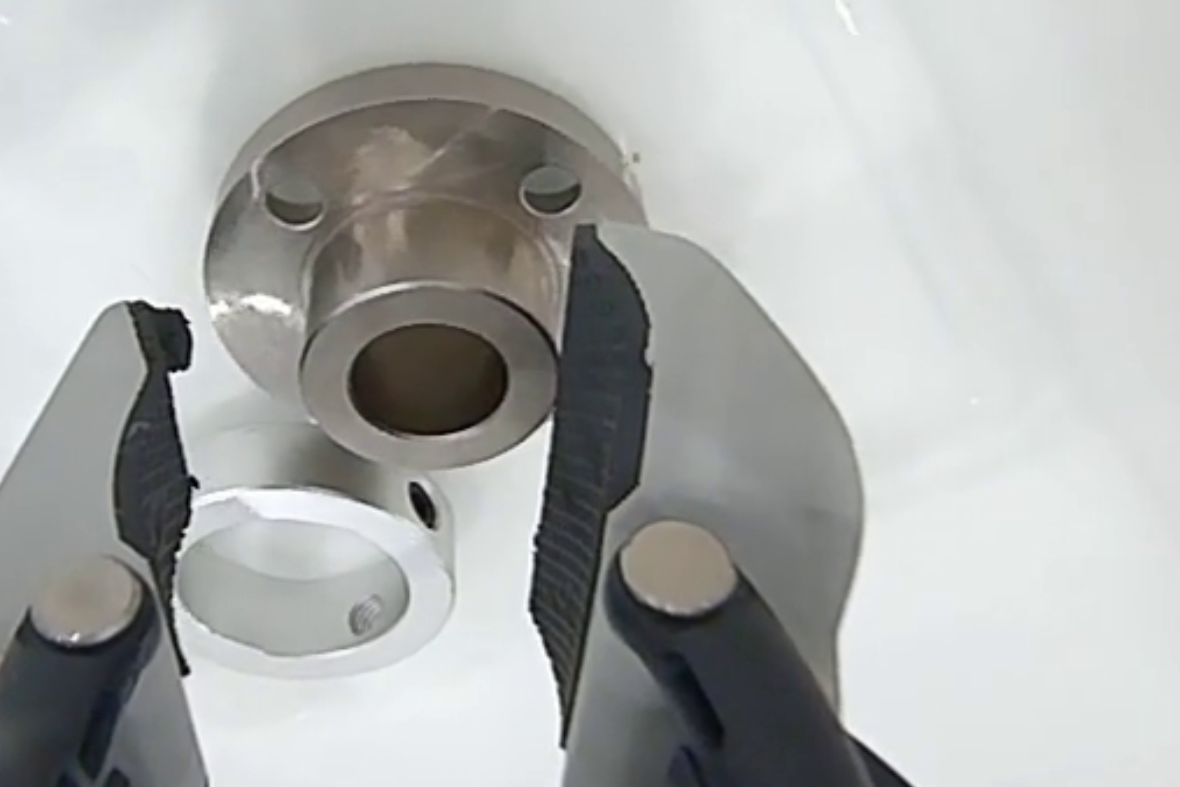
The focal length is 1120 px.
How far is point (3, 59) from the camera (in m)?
0.129
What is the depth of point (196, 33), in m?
0.126
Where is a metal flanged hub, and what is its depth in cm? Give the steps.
Pixel: (387, 245)
Endpoints: (323, 427), (493, 75)
Apparent size = √((493 - 323)² + (427 - 75)²) = 391 px
True size ≈ 4.4 cm
Depth = focal length × true size / apparent size = 1120 × 4.4 / 391 = 12.6 cm
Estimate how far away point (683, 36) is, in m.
0.125
